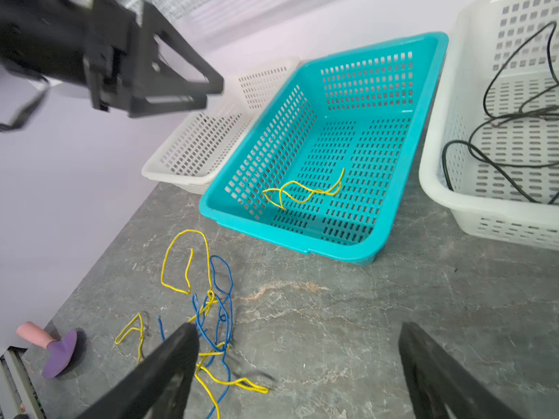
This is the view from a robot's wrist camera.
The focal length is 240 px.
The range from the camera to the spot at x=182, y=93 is twenty-two centimetres.
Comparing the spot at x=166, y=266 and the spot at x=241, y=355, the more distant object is the spot at x=166, y=266.
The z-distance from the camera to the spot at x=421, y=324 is twenty-three centimetres.
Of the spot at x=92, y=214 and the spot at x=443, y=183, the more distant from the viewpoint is the spot at x=92, y=214.
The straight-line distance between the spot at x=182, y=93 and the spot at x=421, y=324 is thirty-one centimetres.
